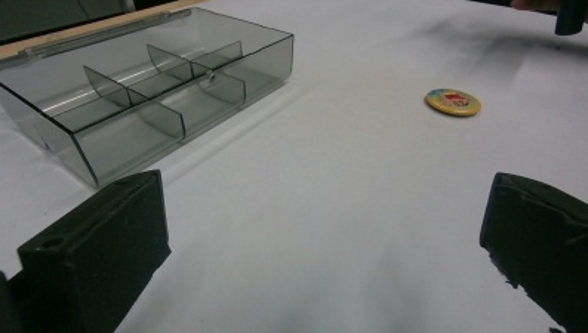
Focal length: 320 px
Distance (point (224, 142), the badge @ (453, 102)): 19 centimetres
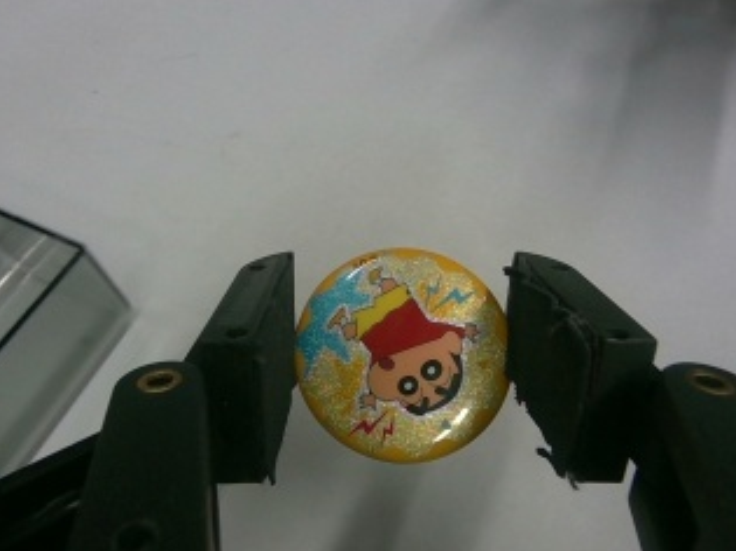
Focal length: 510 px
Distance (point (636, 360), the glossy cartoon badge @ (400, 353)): 4 centimetres
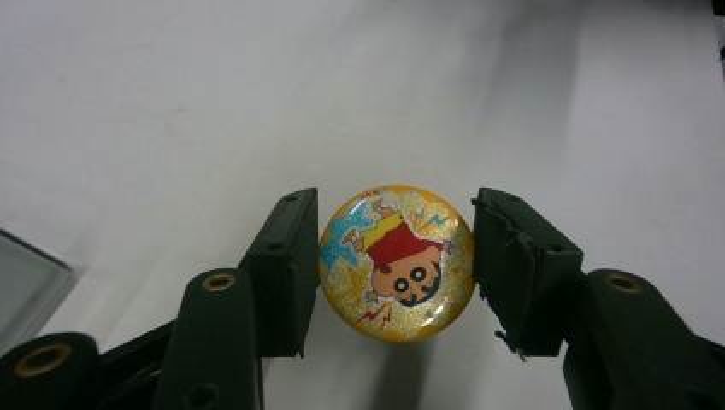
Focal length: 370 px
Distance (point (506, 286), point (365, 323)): 3 centimetres
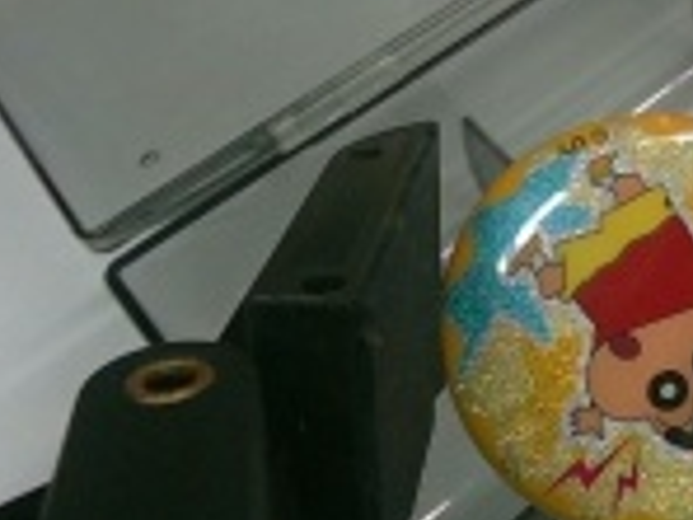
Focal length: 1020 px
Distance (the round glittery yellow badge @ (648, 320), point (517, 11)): 9 centimetres
